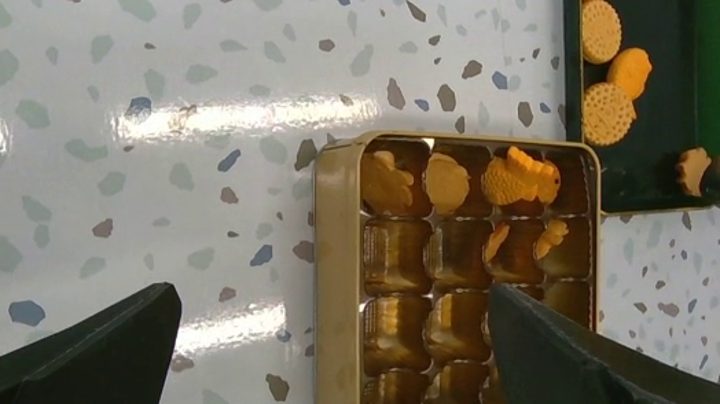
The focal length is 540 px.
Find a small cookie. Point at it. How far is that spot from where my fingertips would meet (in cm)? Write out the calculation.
Where the fingertips would meet: at (331, 293), depth ≈ 14.8 cm
Small cookie: at (694, 165), depth ≈ 46.1 cm
Ahead = object depth − fingertip depth = 46.1 − 14.8 = 31.3 cm
Right of the fingertips ≈ 29.8 cm
Down from the fingertips ≈ -5.9 cm
Straight-line distance = √(ahead² + right² + down²) = √(31.3² + 29.8² + (-5.9)²) = 43.6 cm
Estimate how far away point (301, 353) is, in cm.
32.2
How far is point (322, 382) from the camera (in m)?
0.32
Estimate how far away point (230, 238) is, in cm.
30.2
